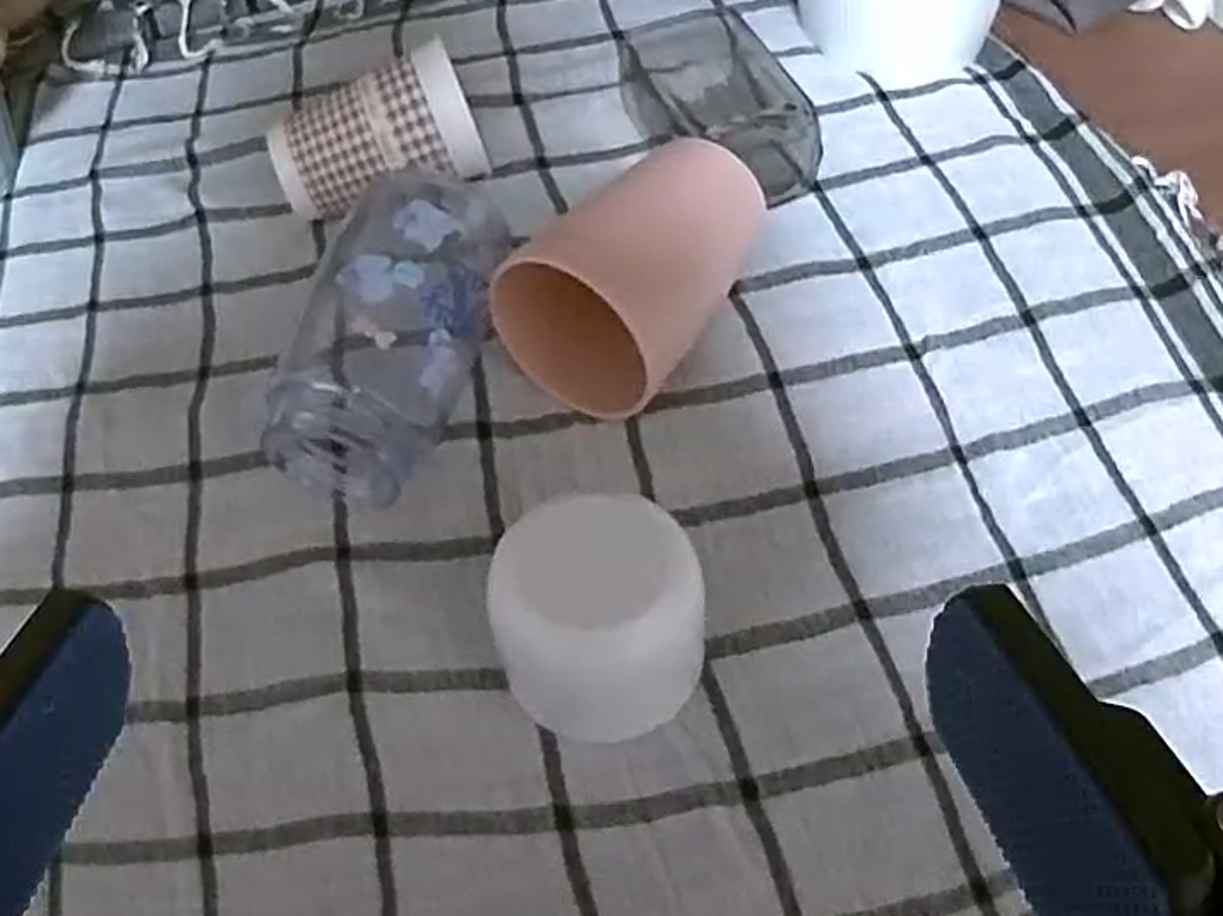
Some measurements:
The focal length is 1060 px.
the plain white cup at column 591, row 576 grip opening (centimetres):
6.1
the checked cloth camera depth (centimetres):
28.9
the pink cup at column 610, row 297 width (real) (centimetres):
6.5
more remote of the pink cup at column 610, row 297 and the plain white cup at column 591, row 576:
pink cup
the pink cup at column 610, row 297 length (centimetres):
12.1
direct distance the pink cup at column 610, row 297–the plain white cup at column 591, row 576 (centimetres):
10.6
